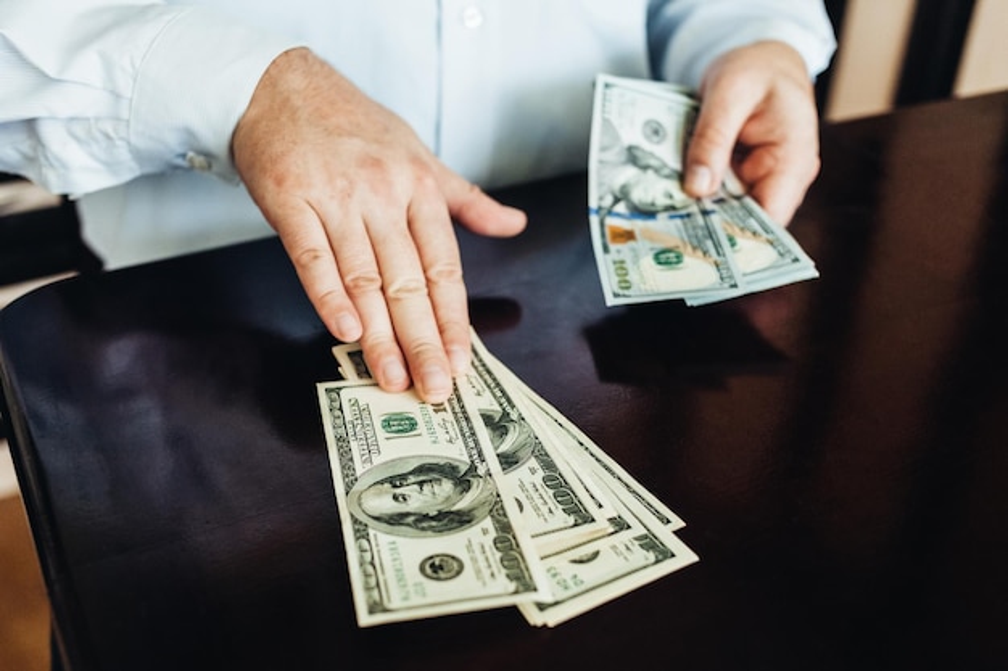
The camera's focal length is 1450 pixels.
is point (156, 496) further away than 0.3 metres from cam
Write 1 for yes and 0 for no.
1
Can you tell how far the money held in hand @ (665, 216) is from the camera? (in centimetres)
80.1 centimetres
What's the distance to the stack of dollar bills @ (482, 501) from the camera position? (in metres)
0.584 metres
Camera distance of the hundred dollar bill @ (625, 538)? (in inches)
22.3 inches
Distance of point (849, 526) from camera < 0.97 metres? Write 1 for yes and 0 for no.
1
